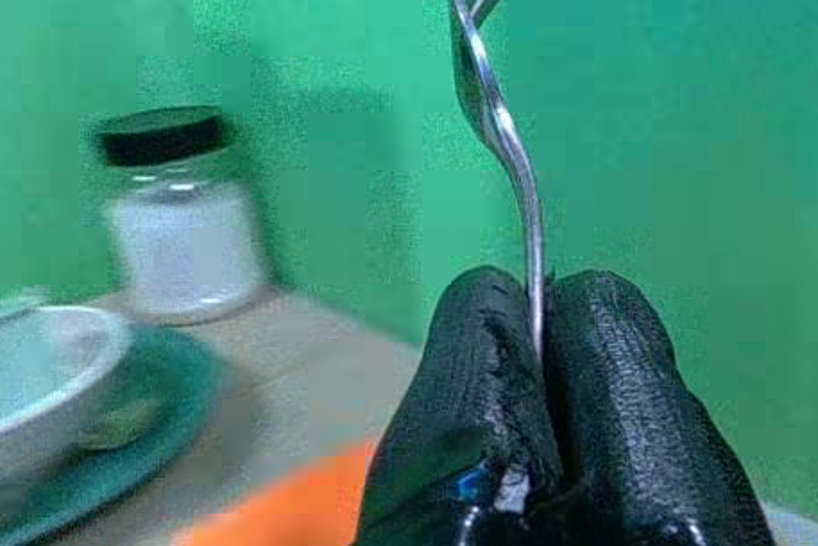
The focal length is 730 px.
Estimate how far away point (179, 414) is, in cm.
39.2
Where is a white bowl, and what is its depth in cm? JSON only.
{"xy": [4, 391], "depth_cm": 35.0}
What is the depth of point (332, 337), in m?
0.523
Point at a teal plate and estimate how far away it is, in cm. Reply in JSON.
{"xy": [170, 371], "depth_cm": 44.0}
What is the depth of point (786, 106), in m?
0.267
